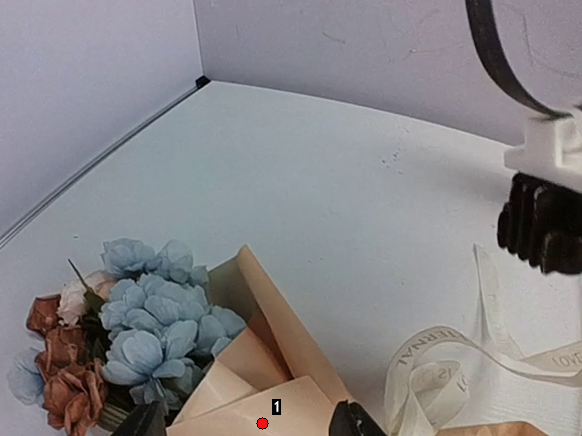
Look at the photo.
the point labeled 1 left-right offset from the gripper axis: 0.5 cm right
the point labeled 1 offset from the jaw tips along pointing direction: 6.8 cm
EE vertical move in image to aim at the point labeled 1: down
